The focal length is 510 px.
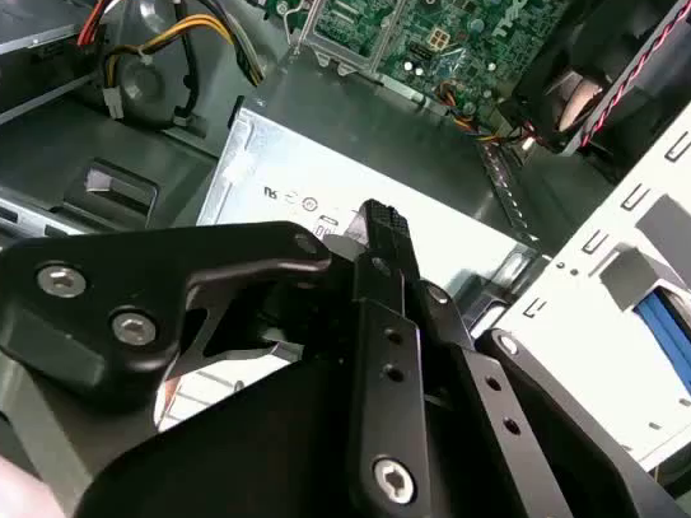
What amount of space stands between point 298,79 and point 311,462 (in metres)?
0.217

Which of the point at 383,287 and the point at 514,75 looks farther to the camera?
the point at 514,75

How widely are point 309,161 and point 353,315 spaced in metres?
0.117

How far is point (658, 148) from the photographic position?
0.175m

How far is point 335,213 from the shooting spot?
0.214 m

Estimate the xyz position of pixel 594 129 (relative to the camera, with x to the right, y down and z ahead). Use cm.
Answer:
(9.1, -4.7, 18.2)

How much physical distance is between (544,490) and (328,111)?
7.73 inches

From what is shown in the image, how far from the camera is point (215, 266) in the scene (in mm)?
93

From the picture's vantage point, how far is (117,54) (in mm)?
309

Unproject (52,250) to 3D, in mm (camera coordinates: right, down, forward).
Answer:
(-46, -1, 79)

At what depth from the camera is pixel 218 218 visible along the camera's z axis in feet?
0.717

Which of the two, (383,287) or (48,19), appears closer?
(383,287)

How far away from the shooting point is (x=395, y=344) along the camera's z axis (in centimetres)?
9.1

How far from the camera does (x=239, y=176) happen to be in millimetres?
207

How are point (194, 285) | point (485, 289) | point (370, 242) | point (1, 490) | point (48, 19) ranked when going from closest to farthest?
point (194, 285) → point (370, 242) → point (485, 289) → point (48, 19) → point (1, 490)

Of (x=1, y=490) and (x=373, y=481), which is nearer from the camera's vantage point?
(x=373, y=481)

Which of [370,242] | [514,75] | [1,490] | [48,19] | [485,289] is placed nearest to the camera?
[370,242]

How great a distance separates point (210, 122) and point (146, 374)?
308 mm

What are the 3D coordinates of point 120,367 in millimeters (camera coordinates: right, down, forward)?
(-30, 14, 66)

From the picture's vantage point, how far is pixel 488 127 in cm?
32.5

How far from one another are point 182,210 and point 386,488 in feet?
0.838

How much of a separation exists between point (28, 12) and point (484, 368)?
0.295 metres

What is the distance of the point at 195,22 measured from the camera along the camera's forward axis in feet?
0.879
